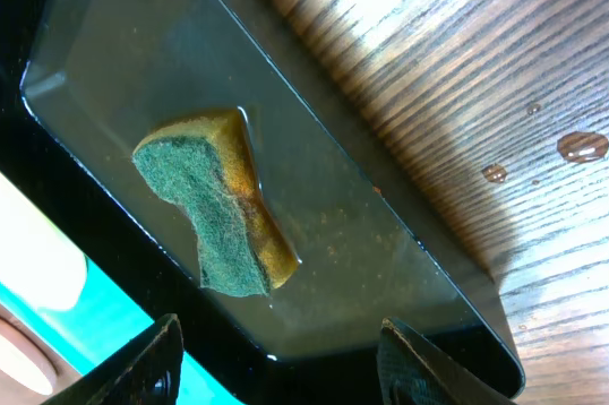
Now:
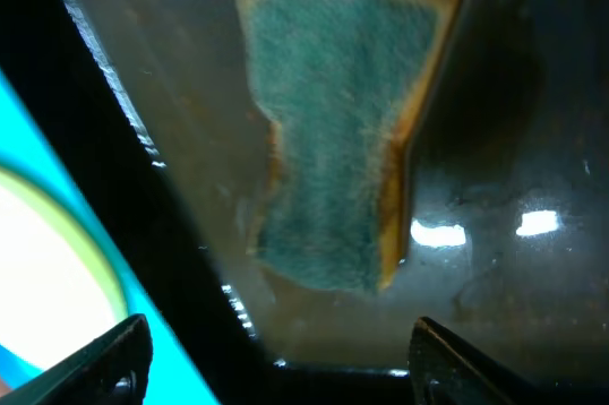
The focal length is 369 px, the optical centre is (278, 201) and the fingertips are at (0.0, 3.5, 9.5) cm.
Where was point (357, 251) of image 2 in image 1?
[248, 267]
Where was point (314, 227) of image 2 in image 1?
[215, 260]
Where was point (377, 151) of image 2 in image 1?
[234, 205]
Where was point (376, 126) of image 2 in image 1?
[219, 195]
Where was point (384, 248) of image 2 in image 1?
[265, 261]
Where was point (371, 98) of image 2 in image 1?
[203, 184]
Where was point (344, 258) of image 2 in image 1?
[244, 273]
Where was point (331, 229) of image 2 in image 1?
[225, 258]
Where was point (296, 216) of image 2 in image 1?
[207, 255]
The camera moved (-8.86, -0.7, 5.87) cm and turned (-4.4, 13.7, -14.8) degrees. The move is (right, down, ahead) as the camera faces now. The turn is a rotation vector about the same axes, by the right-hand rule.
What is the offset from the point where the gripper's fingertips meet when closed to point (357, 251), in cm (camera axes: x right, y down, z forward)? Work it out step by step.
In image 1: (248, 267)
Lens distortion: small
Without the rotation = (248, 267) rotated by (4.4, -13.7, 14.8) degrees = (144, 219)
Shift in x = 144 - 357 = -213 px
Pixels from centre = 144 - 278 = -134 px
Depth = (focal length * move right - pixels from centre * move ahead) / shift = (369 * (-8.86) - (-134) * 5.87) / (-213) = (-3269.34 - (-786.58)) / (-213) = -2482.76 / (-213) = 11.7 cm
Right of the camera = (x - centre x) * depth / focal length = (357 - 278) * 11.7 / 369 = 2.5 cm
Down from the camera = (y - centre y) * depth / focal length = (251 - 201) * 11.7 / 369 = 1.6 cm
Offset = (right, down, depth) - fingertips = (2.5, 1.6, 11.7) - (0.0, 3.5, 9.5) = (2.5, -1.9, 2.2) cm
If I closed now, would that point be between the fingertips? no
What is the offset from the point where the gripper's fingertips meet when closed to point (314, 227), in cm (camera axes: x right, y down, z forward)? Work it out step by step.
In image 1: (215, 260)
Lens distortion: small
Without the rotation = (215, 260) rotated by (4.4, -13.7, 14.8) degrees = (110, 204)
Shift in x = 110 - 314 = -204 px
Pixels from centre = 110 - 278 = -168 px
Depth = (focal length * move right - pixels from centre * move ahead) / shift = (369 * (-8.86) - (-168) * 5.87) / (-204) = (-3269.34 - (-986.16)) / (-204) = -2283.18 / (-204) = 11.2 cm
Right of the camera = (x - centre x) * depth / focal length = (314 - 278) * 11.2 / 369 = 1.1 cm
Down from the camera = (y - centre y) * depth / focal length = (227 - 201) * 11.2 / 369 = 0.8 cm
Offset = (right, down, depth) - fingertips = (1.1, 0.8, 11.2) - (0.0, 3.5, 9.5) = (1.1, -2.7, 1.7) cm
If I closed now, would that point be between the fingertips? no
